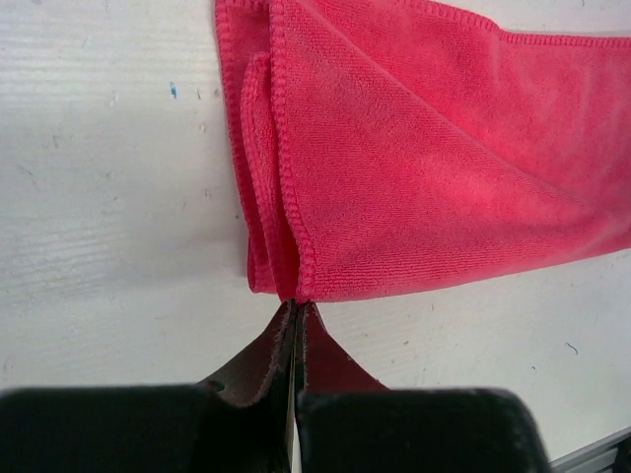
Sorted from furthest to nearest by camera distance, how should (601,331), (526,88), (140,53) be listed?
(601,331) > (526,88) > (140,53)

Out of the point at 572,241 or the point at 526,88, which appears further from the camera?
the point at 572,241

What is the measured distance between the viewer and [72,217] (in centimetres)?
16.6

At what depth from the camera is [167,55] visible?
6.36 inches

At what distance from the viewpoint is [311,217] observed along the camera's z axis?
16.9cm

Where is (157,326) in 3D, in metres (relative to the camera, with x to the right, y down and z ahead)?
(-0.084, 0.044, 0.194)

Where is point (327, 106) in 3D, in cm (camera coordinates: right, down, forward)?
(0.3, -6.2, 17.8)

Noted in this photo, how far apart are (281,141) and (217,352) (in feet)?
0.392

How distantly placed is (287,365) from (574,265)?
11.71 inches

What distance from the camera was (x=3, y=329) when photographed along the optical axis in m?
0.169

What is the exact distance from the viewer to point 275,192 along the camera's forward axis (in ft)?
0.554

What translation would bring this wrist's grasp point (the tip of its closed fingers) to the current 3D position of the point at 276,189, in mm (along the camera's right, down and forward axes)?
(-12, -46, 21)

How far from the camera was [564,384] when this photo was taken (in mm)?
346

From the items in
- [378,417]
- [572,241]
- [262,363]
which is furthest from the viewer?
[572,241]

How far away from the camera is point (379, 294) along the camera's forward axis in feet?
0.587

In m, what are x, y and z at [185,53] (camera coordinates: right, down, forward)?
(-0.058, -0.080, 0.164)

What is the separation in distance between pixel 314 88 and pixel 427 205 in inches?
3.27

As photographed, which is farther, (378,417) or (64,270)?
(64,270)

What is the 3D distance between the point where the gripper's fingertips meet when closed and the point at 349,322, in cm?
9.6

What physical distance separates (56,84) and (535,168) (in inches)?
10.15

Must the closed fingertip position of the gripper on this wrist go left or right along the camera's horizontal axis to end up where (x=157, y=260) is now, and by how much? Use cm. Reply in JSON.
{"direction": "left", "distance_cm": 7.1}

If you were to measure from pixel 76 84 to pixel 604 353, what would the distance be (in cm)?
44.8

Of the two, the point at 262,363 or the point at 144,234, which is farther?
the point at 144,234

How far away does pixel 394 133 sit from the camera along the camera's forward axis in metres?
0.192

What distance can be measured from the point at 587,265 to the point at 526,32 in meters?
0.190

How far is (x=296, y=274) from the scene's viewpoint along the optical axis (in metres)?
0.165

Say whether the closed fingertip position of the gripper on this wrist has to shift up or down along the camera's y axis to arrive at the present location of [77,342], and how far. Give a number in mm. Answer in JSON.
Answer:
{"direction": "down", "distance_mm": 25}
